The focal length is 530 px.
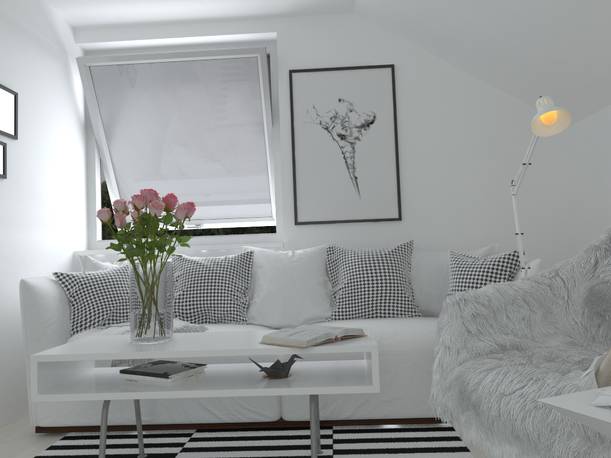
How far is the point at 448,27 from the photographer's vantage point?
10.4 ft

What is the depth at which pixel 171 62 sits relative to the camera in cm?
362

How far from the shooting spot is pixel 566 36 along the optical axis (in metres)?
2.66

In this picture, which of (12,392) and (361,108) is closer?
(12,392)

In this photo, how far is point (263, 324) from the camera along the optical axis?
9.70 feet

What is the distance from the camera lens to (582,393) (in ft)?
3.55

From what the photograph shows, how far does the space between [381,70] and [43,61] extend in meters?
2.18

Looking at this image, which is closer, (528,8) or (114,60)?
(528,8)

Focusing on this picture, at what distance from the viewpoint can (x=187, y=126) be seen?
3.82 metres

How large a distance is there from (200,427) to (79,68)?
255cm

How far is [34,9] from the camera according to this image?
322cm

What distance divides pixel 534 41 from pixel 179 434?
271cm

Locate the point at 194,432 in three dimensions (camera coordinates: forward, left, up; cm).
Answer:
(252, 53, -97)

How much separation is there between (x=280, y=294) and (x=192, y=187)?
1.44 m

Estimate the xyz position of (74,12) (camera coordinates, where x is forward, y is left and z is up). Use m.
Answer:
(3.48, 1.52, 1.43)

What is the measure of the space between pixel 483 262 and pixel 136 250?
5.64 feet

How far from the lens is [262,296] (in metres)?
3.02

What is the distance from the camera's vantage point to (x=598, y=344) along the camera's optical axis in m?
1.76

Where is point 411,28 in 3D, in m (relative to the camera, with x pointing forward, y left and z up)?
(3.43, -0.69, 1.30)

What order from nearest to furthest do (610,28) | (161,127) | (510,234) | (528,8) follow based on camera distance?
(610,28) < (528,8) < (510,234) < (161,127)

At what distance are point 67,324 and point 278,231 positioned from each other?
4.97 ft

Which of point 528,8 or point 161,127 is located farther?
point 161,127

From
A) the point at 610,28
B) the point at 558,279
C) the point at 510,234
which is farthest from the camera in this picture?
the point at 510,234
